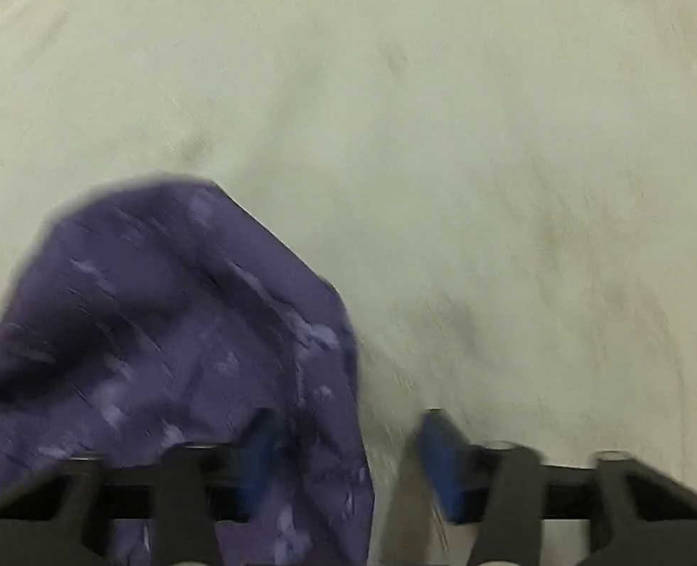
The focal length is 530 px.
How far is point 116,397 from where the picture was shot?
0.509 feet

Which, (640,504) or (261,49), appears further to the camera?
(261,49)

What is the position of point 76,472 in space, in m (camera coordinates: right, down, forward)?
(-0.048, 0.033, 0.079)

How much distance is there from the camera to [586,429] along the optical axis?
12.0cm

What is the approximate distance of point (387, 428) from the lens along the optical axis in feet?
0.439

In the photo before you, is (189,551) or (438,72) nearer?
(189,551)

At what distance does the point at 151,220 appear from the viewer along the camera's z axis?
16.2 centimetres

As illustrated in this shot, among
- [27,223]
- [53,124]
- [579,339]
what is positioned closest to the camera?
[579,339]

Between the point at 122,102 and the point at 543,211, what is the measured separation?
0.867ft

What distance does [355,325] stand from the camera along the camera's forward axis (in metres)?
0.159

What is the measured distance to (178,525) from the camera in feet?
0.219

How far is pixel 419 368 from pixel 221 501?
7.3cm

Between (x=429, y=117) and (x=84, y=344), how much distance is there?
0.496 feet

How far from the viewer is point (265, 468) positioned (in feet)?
0.320

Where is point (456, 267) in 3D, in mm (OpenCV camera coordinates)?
(33, -5, 158)

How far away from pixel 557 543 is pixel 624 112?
0.148m

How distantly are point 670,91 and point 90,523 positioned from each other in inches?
8.57

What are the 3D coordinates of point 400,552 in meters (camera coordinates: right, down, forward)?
(0.013, 0.067, 0.119)

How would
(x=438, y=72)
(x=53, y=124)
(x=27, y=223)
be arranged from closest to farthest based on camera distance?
1. (x=438, y=72)
2. (x=27, y=223)
3. (x=53, y=124)

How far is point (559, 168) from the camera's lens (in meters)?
0.165

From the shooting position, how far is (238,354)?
0.497 feet

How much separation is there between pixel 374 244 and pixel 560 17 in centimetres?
14.7

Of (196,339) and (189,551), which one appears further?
(196,339)
